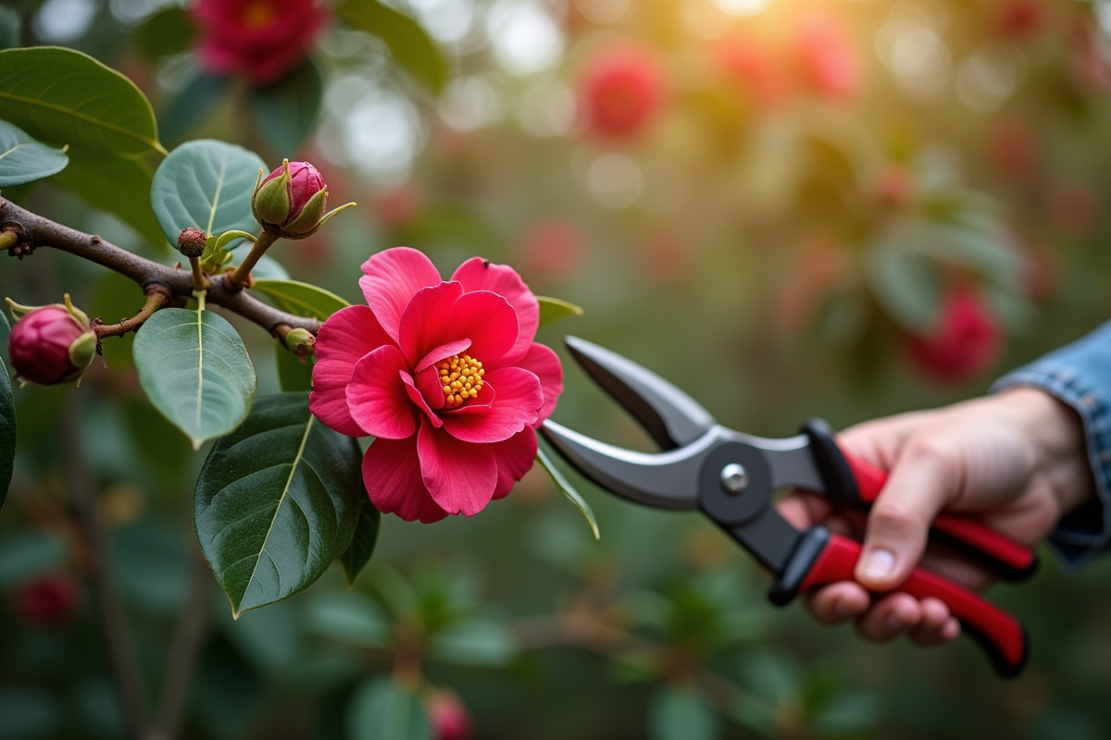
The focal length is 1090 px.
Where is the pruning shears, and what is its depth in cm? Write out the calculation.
Location: (754, 484)
Edge pixels: (550, 421), (1027, 637)
Apparent span = sqrt((1027 - 550)^2 + (637 - 421)^2) = 524 px
Physical span: about 22.6 cm
Depth = focal length * physical span / apparent span = 1090 * 22.6 / 524 = 47.0 cm
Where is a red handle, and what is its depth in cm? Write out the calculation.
Location: (921, 587)
Edge pixels: (801, 547), (1028, 647)
Apparent span = sqrt((1028 - 801)^2 + (647 - 547)^2) = 248 px
Physical span: about 11.0 cm
Depth = focal length * physical span / apparent span = 1090 * 11.0 / 248 = 48.3 cm
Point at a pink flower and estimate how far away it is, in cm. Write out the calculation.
Location: (437, 382)
Edge pixels: (421, 253), (452, 512)
Apparent span = sqrt((452 - 421)^2 + (512 - 253)^2) = 261 px
Physical span: about 8.0 cm
Depth = focal length * physical span / apparent span = 1090 * 8.0 / 261 = 33.4 cm
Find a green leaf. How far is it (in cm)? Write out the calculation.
Location: (276, 502)
Edge pixels: (238, 613), (306, 394)
Apparent span = sqrt((306 - 238)^2 + (613 - 394)^2) = 229 px
Physical span: about 6.9 cm
Depth = focal length * physical span / apparent span = 1090 * 6.9 / 229 = 32.8 cm
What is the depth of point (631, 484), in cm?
43.6
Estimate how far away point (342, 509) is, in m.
0.33
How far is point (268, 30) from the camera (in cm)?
53.2
